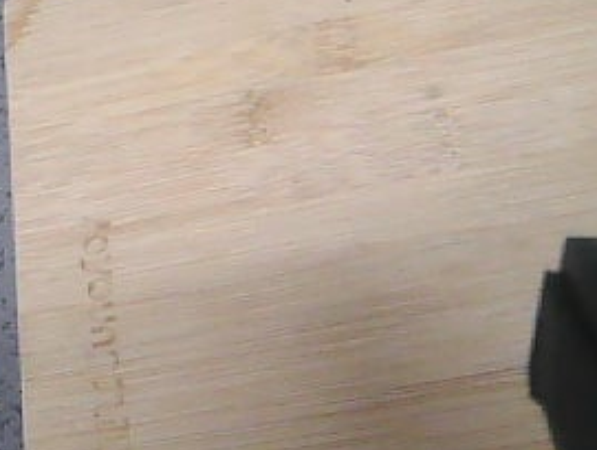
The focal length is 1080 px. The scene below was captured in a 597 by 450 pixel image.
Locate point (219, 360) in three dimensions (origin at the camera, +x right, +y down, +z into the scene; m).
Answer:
(-0.023, 0.038, 0.313)

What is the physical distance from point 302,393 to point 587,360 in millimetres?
205

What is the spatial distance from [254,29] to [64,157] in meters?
0.073

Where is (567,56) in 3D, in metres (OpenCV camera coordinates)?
(0.079, -0.050, 0.326)

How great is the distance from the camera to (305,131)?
1.080 feet

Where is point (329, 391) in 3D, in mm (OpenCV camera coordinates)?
(8, 44, 307)

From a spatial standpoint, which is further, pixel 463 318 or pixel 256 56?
pixel 256 56

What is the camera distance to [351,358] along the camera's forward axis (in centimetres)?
30.9

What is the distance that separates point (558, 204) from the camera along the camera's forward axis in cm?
31.4

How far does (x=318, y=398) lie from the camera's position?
30.6 cm

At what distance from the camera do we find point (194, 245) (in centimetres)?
32.3

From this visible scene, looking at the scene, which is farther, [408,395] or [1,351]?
[1,351]

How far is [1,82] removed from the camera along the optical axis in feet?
1.199

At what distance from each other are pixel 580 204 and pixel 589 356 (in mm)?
214

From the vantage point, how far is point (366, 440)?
0.302 m

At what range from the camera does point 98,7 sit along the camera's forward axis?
35.0 centimetres

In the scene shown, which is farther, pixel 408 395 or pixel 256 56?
pixel 256 56

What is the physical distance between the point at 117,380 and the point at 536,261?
12.1 cm

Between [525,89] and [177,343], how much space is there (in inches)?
4.93

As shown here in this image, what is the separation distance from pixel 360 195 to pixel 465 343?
5.0 cm

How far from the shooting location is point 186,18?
1.131 feet
